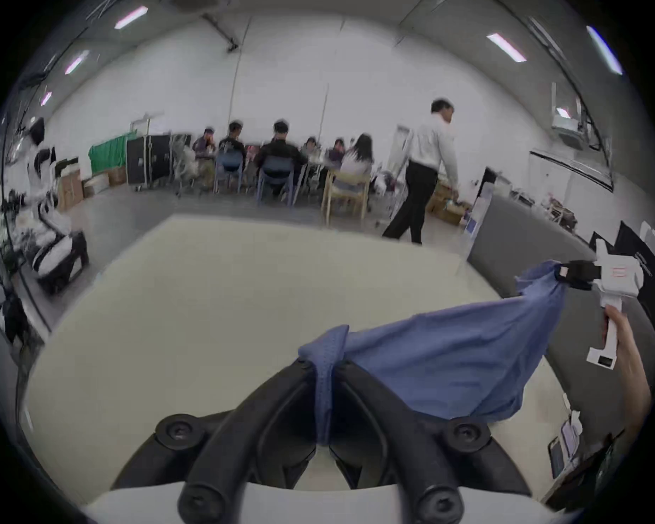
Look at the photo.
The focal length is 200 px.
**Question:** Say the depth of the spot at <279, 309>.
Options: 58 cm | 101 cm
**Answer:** 58 cm

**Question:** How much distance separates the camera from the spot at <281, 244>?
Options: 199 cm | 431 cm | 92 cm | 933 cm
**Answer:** 92 cm

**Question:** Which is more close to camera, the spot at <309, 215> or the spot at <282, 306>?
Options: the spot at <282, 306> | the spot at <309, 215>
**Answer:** the spot at <282, 306>

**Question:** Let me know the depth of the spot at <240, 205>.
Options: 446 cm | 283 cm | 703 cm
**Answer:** 283 cm

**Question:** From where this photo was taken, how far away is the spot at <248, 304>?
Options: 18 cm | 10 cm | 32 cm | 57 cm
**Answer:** 57 cm

